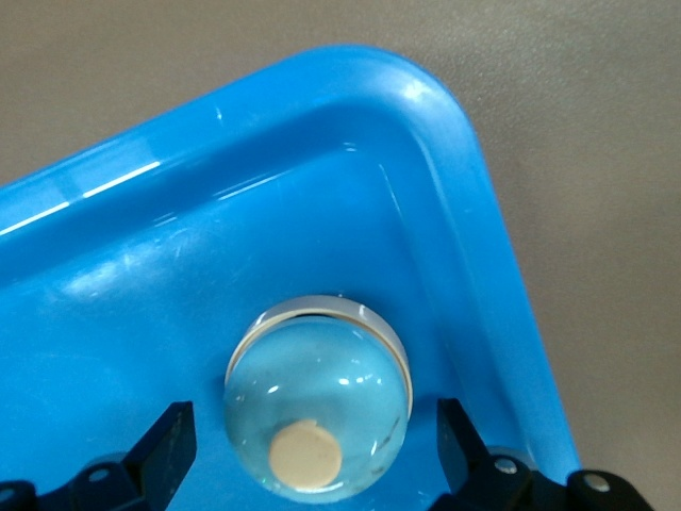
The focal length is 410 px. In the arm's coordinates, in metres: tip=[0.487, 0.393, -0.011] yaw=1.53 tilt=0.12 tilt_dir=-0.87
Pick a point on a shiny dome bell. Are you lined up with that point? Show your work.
Shiny dome bell: at (316, 411)
Spot straight below the gripper: (315, 407)
Offset right in the image ≈ 0.008 m
Offset up in the image ≈ 0.027 m
Image right, in the arm's axes = (cos(yaw), sin(yaw)) = (cos(1.53), sin(1.53)) = (0.041, 0.999)
Image up, in the arm's axes = (-sin(yaw), cos(yaw)) = (-0.999, 0.041)
Move = offset right × image right + offset up × image up = 0.008 × (0.041, 0.999) + 0.027 × (-0.999, 0.041) = (-0.027, 0.009) m
Goal = tip + move = (0.487, 0.393) + (-0.027, 0.009) = (0.460, 0.402) m
Length of the move = √((-0.027)² + 0.009²) = 0.028 m
Lined up (within 0.02 m)? 0.028 ≥ 0.02, so no
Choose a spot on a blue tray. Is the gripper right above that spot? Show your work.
Blue tray: at (319, 202)
Spot straight below the gripper: (315, 407)
Offset right in the image ≈ 0.005 m
Offset up in the image ≈ 0.081 m
Image right, in the arm's axes = (cos(yaw), sin(yaw)) = (cos(1.53), sin(1.53)) = (0.041, 0.999)
Image up, in the arm's axes = (-sin(yaw), cos(yaw)) = (-0.999, 0.041)
Move = offset right × image right + offset up × image up = 0.005 × (0.041, 0.999) + 0.081 × (-0.999, 0.041) = (-0.081, 0.008) m
Goal = tip + move = (0.487, 0.393) + (-0.081, 0.008) = (0.406, 0.401) m
Length of the move = √((-0.081)² + 0.008²) = 0.081 m
Lined up (within 0.02 m)? 0.081 ≥ 0.02, so no
